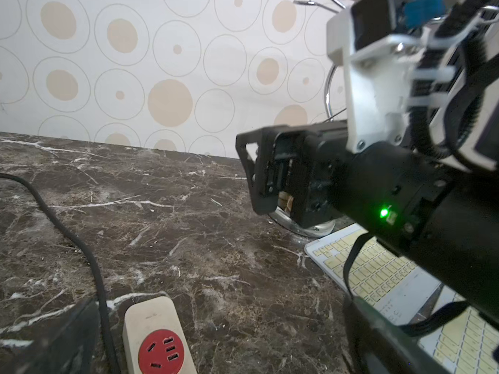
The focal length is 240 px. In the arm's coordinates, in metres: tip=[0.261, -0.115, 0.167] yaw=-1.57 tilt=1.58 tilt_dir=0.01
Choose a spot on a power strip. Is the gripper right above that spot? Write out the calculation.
Power strip: at (161, 347)
Where the gripper would land: below the image
Gap right in the image ≈ -0.018 m
Gap up in the image ≈ 0.058 m
Image right, in the arm's axes = (cos(yaw), sin(yaw)) = (cos(-1.57), sin(-1.57)) = (0.001, -1.000)
Image up, in the arm's axes = (-sin(yaw), cos(yaw)) = (1.000, 0.001)
Move = gap right · image right + gap up · image up = -0.018 · (0.001, -1.000) + 0.058 · (1.000, 0.001) = (0.058, 0.018) m
Target = tip + move = (0.261, -0.115) + (0.058, 0.018) = (0.319, -0.097) m
Length of the move = √(0.058² + 0.018²) = 0.061 m
Lined up (within 0.02 m)? 0.061 ≥ 0.02, so no
